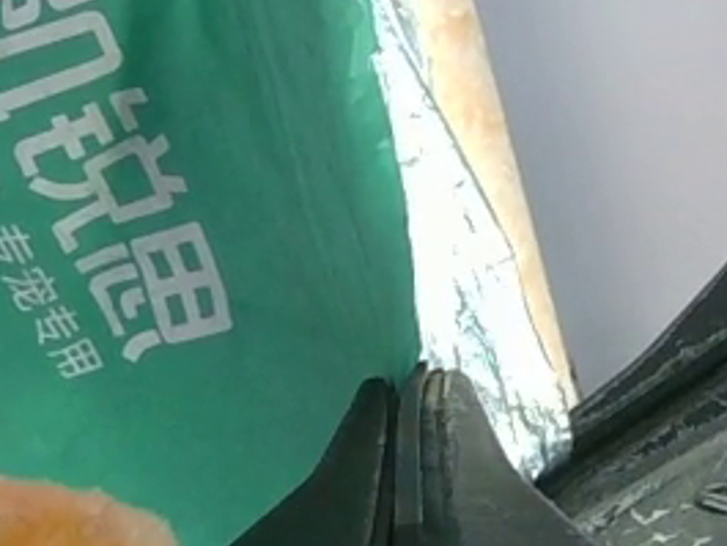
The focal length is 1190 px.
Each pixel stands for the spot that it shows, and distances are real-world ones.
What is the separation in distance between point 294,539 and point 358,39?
66 mm

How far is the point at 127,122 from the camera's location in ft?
0.518

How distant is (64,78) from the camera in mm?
159

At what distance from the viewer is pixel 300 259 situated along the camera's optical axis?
0.496 ft

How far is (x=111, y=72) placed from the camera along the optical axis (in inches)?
6.19

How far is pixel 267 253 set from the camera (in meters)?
0.154

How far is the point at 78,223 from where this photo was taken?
0.537ft

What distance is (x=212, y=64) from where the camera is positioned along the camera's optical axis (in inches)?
5.98

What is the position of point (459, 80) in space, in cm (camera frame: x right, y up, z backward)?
(6.4, 12.9, -78.7)

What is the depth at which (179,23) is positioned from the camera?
0.153m

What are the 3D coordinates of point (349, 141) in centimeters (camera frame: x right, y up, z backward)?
(-0.2, 1.6, -14.1)

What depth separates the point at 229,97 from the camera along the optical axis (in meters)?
0.152

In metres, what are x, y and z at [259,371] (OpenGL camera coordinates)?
(-0.014, -0.013, -0.158)

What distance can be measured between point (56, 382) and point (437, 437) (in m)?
0.073
